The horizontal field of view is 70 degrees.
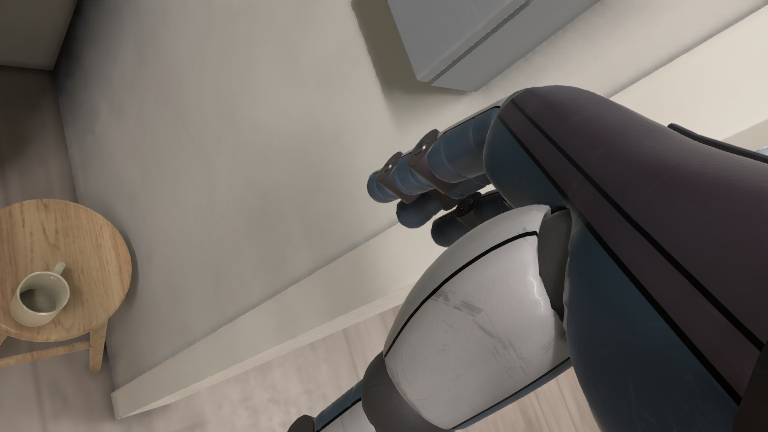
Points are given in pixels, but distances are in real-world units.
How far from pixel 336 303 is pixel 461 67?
1.194ft

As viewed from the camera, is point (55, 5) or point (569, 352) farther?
point (55, 5)

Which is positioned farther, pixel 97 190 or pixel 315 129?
pixel 97 190

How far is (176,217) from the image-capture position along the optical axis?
1096 millimetres

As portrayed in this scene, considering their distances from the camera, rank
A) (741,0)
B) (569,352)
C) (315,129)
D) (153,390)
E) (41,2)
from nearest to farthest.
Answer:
(569,352)
(741,0)
(315,129)
(153,390)
(41,2)

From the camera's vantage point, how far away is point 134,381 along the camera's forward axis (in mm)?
1305

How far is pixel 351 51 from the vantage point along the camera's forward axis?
2.240 ft

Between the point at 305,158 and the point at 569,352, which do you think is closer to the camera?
the point at 569,352

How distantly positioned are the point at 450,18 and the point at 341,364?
64.84 inches

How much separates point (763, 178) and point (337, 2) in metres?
0.70

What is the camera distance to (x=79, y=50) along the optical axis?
1.48 m

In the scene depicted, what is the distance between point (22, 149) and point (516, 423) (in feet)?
6.93

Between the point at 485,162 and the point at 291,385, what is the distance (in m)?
1.80

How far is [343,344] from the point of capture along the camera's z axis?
1.98 metres

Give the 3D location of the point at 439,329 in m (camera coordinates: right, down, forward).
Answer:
(0.008, 0.017, 0.082)

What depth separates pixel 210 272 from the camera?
100.4 centimetres

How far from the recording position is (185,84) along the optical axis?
1.03 m

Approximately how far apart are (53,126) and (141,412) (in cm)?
87.7

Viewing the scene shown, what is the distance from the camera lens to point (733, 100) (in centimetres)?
38.0

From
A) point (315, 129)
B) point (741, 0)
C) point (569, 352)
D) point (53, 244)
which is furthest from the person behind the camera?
point (53, 244)

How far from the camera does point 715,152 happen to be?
2.83 inches

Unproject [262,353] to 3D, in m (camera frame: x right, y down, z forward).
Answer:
(-0.197, 0.223, 0.887)

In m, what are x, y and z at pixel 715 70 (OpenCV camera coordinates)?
(0.235, -0.103, 0.387)
